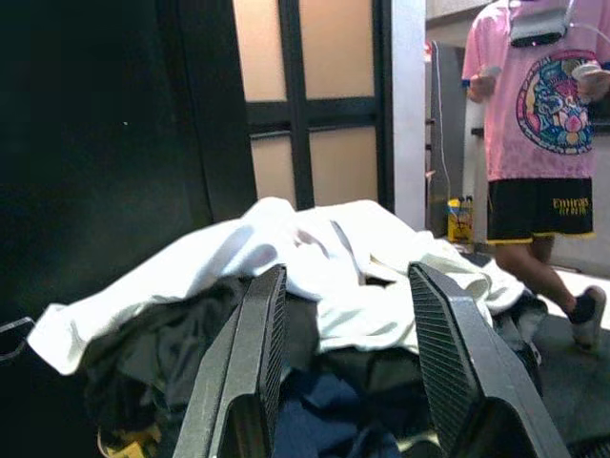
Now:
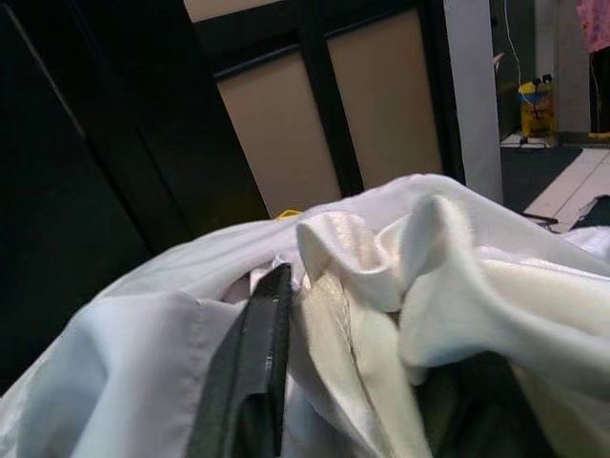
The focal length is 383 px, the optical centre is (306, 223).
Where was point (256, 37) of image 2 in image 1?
[263, 121]
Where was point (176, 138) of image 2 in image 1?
[221, 169]
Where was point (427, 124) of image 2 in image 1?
hidden
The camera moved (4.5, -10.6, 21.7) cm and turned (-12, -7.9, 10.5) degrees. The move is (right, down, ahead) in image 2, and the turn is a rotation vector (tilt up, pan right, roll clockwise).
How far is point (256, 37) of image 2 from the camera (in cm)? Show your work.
Same point in image 1: (263, 121)
Lens distortion: small
Without the rotation = (263, 121) rotated by (12, 7.9, -10.5) degrees = (288, 36)
Shift in x = 288 − 256 = 32 px
Pixels from centre = 288 − 306 = -18 px
Depth = (focal length × move right − pixels from centre × move ahead) ÷ shift = (383 × 4.5 − (-18) × 21.7) ÷ 32 = (1723.5 − (-390.6)) ÷ 32 = 2114.1 ÷ 32 = 66.1 cm
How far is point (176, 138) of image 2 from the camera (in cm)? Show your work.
Same point in image 1: (221, 169)
Lens distortion: small
Without the rotation = (221, 169) rotated by (12, 7.9, -10.5) degrees = (256, 98)
Shift in x = 256 − 176 = 80 px
Pixels from centre = 256 − 306 = -50 px
Depth = (focal length × move right − pixels from centre × move ahead) ÷ shift = (383 × 4.5 − (-50) × 21.7) ÷ 80 = (1723.5 − (-1085)) ÷ 80 = 2808.5 ÷ 80 = 35.1 cm
